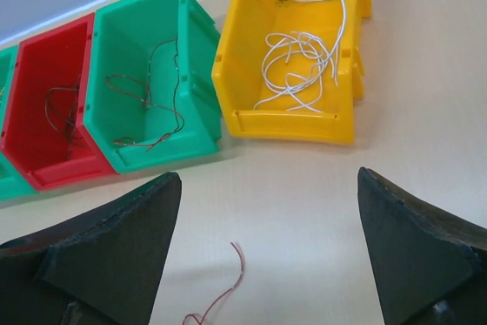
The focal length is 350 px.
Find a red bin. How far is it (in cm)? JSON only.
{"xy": [45, 140], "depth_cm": 41.1}
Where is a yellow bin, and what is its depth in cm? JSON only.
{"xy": [263, 5], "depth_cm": 36.2}
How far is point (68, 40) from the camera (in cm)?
40.9
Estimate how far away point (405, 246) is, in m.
0.09
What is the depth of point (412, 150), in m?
0.30
